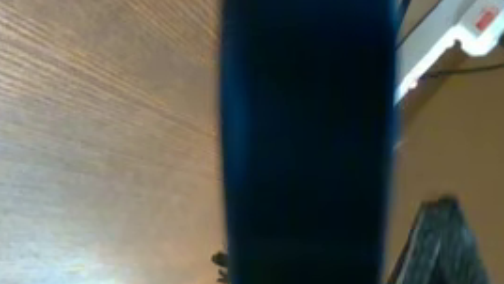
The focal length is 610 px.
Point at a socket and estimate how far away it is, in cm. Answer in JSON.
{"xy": [463, 27], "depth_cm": 54.7}
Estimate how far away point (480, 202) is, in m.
0.888
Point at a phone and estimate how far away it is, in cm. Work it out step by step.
Location: (309, 106)
Edge pixels: (218, 112), (393, 118)
Span in the image = sqrt((393 - 218)^2 + (118 - 112)^2) = 175 px
Physical span: about 1.5 cm
Depth = focal length * physical span / span in the image = 610 * 1.5 / 175 = 5.2 cm
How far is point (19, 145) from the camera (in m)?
0.226
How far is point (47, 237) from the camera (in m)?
0.292
